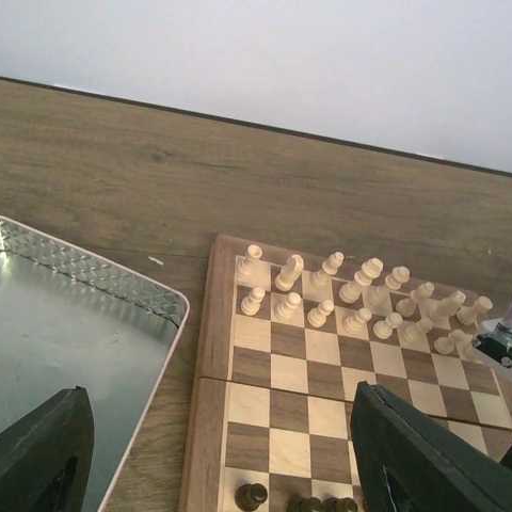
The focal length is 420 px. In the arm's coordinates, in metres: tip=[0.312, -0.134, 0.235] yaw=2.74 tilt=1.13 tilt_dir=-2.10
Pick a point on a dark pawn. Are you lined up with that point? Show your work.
Dark pawn: pixel (251, 495)
Going straight down, the gripper lands: below the image
Offset right in the image ≈ 0.063 m
Offset up in the image ≈ 0.012 m
Image right, in the arm's axes = (cos(yaw), sin(yaw)) = (cos(2.74), sin(2.74)) = (-0.920, 0.391)
Image up, in the arm's axes = (-sin(yaw), cos(yaw)) = (-0.391, -0.920)
Move = offset right × image right + offset up × image up = 0.063 × (-0.920, 0.391) + 0.012 × (-0.391, -0.920) = (-0.063, 0.014) m
Goal = tip + move = (0.312, -0.134) + (-0.063, 0.014) = (0.249, -0.120) m
Length of the move = √((-0.063)² + 0.014²) = 0.065 m
Lined up (within 0.02 m)? 0.065 ≥ 0.02, so no
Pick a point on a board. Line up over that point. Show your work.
Board: pixel (274, 386)
Going straight down, the gripper lands: below the image
Offset right in the image ≈ 0.094 m
Offset up in the image ≈ 0.091 m
Image right, in the arm's axes = (cos(yaw), sin(yaw)) = (cos(2.74), sin(2.74)) = (-0.920, 0.391)
Image up, in the arm's axes = (-sin(yaw), cos(yaw)) = (-0.391, -0.920)
Move = offset right × image right + offset up × image up = 0.094 × (-0.920, 0.391) + 0.091 × (-0.391, -0.920) = (-0.122, -0.047) m
Goal = tip + move = (0.312, -0.134) + (-0.122, -0.047) = (0.190, -0.181) m
Length of the move = √((-0.122)² + (-0.047)²) = 0.131 m
Lined up to begin with (within 0.02 m)? 0.131 ≥ 0.02, so no
